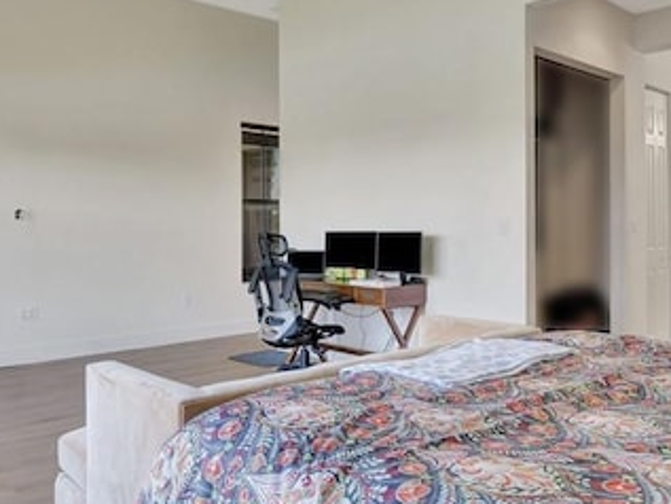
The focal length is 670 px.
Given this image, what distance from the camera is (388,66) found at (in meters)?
5.42

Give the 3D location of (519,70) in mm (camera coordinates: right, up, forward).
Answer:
(1221, 1223, 4627)

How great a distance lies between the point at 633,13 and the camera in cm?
625

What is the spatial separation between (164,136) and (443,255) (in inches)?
129

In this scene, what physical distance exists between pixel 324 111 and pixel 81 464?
427 cm

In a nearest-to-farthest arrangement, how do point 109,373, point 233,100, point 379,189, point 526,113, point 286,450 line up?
point 286,450 → point 109,373 → point 526,113 → point 379,189 → point 233,100

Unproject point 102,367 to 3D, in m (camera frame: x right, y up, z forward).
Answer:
(-0.74, -0.36, 2.08)

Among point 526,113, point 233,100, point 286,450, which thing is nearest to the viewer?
point 286,450

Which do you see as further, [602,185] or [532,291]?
[602,185]

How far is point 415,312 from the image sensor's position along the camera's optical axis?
5381 millimetres

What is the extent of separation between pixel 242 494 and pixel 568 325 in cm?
451

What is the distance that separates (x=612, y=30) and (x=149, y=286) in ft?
16.0

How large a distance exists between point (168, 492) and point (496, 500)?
0.83m

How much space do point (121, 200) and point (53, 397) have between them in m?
2.36

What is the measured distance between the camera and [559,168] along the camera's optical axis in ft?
18.0

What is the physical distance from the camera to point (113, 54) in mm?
6268

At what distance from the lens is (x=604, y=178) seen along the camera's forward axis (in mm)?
6146

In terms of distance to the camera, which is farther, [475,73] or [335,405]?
[475,73]

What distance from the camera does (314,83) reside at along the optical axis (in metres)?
6.03

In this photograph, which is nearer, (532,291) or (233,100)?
(532,291)

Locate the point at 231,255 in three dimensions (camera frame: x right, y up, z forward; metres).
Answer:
(-1.16, -0.03, 7.38)

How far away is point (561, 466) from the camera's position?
1.36m

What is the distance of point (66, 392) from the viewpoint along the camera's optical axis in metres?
4.73
